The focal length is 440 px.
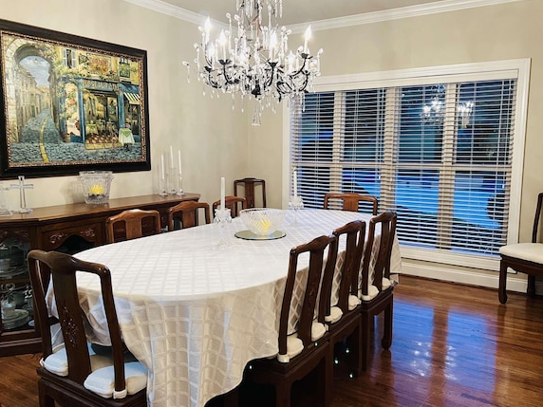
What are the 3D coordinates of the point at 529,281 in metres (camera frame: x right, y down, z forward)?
(2.45, 0.74, 4.14)

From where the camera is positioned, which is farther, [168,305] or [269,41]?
[269,41]

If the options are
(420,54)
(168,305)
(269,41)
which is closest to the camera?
(168,305)

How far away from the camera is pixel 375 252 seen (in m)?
3.04

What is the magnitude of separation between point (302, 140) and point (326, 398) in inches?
144

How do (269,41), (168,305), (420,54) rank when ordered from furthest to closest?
(420,54), (269,41), (168,305)

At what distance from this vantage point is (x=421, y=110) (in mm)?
4664

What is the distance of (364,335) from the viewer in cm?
279

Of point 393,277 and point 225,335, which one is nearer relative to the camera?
point 225,335

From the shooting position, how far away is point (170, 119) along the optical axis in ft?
15.1

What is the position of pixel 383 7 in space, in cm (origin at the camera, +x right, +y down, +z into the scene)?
(116, -203, 450)

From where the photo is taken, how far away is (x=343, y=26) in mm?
4948

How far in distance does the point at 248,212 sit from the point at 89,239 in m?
1.28

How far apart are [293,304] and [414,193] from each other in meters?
3.11

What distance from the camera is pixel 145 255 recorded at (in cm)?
236

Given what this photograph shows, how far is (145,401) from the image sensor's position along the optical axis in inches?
68.0

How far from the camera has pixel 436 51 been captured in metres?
4.46

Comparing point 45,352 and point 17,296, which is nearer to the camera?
point 45,352

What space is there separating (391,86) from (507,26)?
1202 mm

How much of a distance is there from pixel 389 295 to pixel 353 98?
2.73 meters

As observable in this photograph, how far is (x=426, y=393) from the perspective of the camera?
101 inches

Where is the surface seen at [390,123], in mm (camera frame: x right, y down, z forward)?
(1325, -886, 4854)

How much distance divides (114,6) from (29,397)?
3.21 metres
